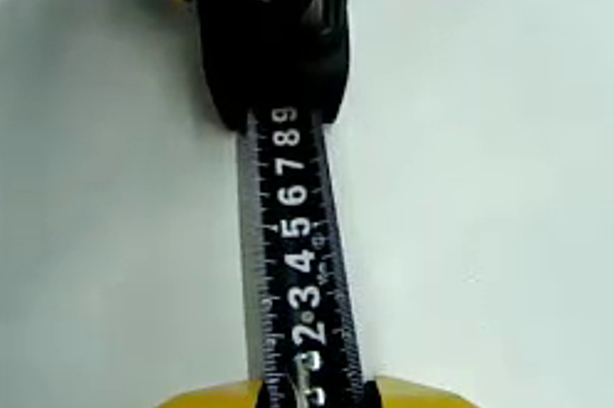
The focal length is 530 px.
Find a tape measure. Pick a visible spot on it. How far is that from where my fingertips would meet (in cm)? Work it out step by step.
Where the fingertips would meet: at (318, 377), depth ≈ 12.5 cm
Tape measure: at (313, 372), depth ≈ 11.8 cm
Ahead = object depth - fingertip depth = 11.8 - 12.5 = -0.7 cm
Right of the fingertips ≈ -0.2 cm
Down from the fingertips ≈ -0.5 cm
Straight-line distance = √(ahead² + right² + down²) = √((-0.7)² + (-0.2)² + (-0.5)²) = 0.9 cm
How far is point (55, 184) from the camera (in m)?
0.16
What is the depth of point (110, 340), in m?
0.13
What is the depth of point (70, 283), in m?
0.14
